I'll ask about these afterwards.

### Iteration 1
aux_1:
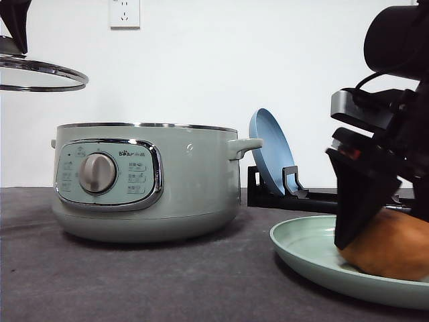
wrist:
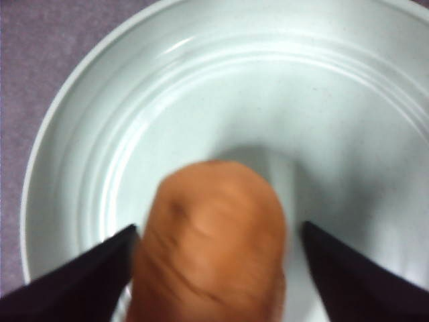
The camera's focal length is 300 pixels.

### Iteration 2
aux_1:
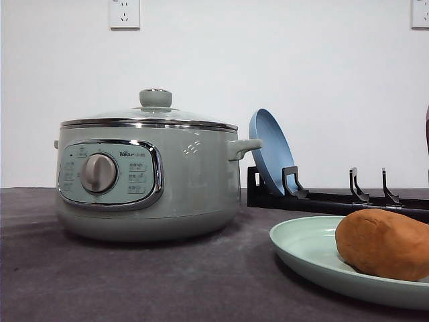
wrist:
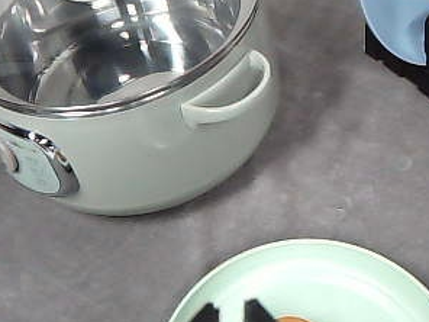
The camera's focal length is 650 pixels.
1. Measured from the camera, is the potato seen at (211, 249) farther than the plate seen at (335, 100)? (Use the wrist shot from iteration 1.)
no
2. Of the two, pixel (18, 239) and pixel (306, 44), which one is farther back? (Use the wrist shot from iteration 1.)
pixel (18, 239)
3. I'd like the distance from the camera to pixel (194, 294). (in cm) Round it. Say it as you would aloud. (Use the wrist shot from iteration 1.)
eight centimetres
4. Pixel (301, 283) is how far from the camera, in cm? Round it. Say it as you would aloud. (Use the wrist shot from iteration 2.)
forty-seven centimetres
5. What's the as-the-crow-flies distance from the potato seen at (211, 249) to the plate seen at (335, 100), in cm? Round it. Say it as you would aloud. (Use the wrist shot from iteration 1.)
seven centimetres
